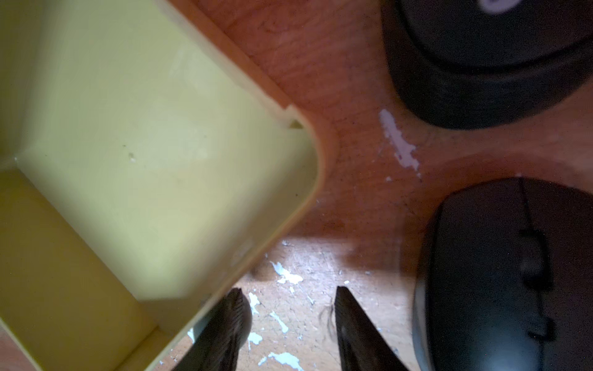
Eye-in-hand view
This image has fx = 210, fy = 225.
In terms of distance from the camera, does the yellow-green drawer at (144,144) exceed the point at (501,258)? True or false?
true
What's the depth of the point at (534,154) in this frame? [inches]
3.1 in
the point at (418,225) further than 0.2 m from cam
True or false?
false
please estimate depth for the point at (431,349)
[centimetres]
7.5 cm
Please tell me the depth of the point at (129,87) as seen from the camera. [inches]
4.2 in
